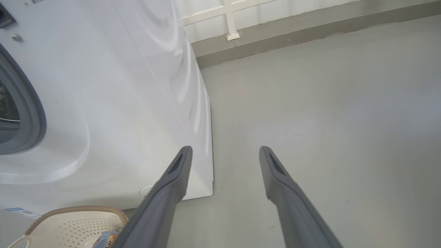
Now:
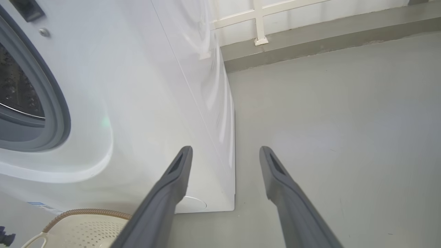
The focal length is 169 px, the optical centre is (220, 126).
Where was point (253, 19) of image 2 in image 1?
[224, 14]
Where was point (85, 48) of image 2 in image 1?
[57, 53]
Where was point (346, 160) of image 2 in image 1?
[309, 142]
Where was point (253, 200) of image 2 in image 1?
[230, 185]
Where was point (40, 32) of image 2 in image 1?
[13, 37]
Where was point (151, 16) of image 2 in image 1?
[115, 22]
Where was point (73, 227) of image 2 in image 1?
[55, 227]
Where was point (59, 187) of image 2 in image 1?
[37, 189]
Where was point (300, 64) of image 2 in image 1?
[270, 57]
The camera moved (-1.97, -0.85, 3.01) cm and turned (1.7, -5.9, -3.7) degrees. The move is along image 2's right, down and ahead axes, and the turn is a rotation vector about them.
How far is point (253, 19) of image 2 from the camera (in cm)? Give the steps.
Same point in image 1: (224, 14)
Lens distortion: small
Without the rotation = (224, 14) rotated by (-1.7, 5.9, 3.7) degrees = (248, 21)
Parallax in x = 248 - 253 = -5 px, too small to triangulate
Depth by eye ≈ 79.4 cm
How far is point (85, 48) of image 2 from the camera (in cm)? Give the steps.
Same point in image 1: (57, 53)
Lens distortion: too large to triangulate
Depth by eye ≈ 13.3 cm
